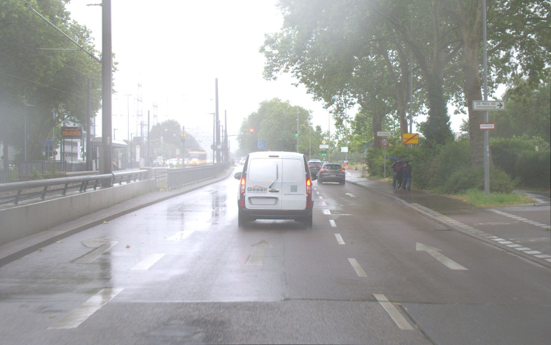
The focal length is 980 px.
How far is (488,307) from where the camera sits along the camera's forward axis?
35.1ft

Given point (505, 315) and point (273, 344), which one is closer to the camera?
point (273, 344)

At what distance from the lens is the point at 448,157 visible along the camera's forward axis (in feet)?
142

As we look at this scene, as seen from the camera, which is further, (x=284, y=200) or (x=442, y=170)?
(x=442, y=170)

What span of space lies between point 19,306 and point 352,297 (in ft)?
11.7

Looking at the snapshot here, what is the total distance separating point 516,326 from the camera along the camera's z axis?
9454mm

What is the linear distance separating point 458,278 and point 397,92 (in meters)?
53.2

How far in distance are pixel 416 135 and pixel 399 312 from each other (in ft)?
156

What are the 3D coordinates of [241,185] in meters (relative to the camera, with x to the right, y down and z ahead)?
(-0.71, 0.36, 21.88)

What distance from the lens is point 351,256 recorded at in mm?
16004

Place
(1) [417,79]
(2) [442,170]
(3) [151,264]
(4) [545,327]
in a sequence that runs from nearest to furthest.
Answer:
(4) [545,327], (3) [151,264], (2) [442,170], (1) [417,79]

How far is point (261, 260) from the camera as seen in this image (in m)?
21.8

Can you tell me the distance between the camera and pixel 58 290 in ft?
37.8

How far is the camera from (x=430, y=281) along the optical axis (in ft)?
42.7

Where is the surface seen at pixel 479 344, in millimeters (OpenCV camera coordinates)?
(1757, 1486, 8404)

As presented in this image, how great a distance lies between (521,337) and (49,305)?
4734mm

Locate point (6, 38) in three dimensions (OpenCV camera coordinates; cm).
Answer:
(-1869, -902, 6876)

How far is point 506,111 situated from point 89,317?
2901 centimetres

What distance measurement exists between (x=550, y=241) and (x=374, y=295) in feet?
30.5

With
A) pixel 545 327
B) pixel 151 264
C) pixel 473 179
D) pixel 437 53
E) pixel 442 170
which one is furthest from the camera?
pixel 437 53

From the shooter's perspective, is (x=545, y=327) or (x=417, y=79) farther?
(x=417, y=79)

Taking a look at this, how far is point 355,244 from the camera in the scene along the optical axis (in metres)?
18.5

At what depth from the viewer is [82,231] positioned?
778 inches
